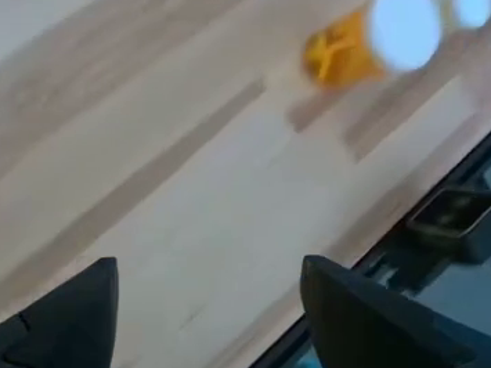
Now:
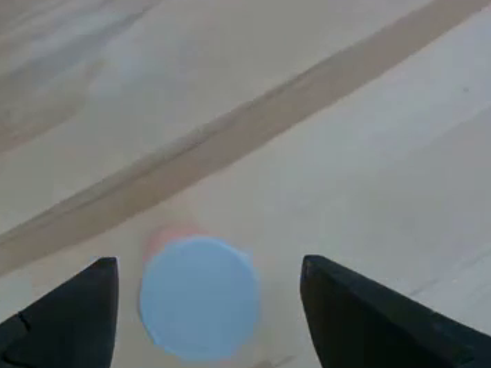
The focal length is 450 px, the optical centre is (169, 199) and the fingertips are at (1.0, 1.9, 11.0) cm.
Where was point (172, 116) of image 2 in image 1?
[43, 224]
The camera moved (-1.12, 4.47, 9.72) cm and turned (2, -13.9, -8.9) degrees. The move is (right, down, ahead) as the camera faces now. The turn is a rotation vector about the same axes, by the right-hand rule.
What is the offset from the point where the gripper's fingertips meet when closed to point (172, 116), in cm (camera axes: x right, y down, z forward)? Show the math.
Same point in image 1: (43, 224)
Lens distortion: small
With the camera's turn undone = (43, 224) rotated by (-2, 13.9, 8.9) degrees = (151, 228)
Parallax in y = 228 - 116 = 112 px
Pixels from centre = 228 - 199 = 29 px
Depth = (focal length * move down - pixels from centre * move ahead) / parallax = (450 * 4.47 - 29 * 9.72) / 112 = (2011.5 - 281.88) / 112 = 1729.62 / 112 = 15.4 cm
Right of the camera = (x - centre x) * depth / focal length = (172 - 169) * 15.4 / 450 = 0.1 cm
Down from the camera = (y - centre y) * depth / focal length = (116 - 199) * 15.4 / 450 = -2.8 cm
From the fingertips = (right, down, depth) - fingertips = (0.1, -2.8, 15.4) - (1.0, 1.9, 11.0) = (-0.9, -4.7, 4.4) cm
Between the fingers? no
